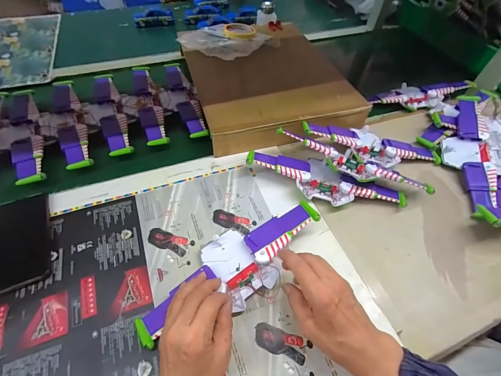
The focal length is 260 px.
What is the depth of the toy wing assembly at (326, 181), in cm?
49.5
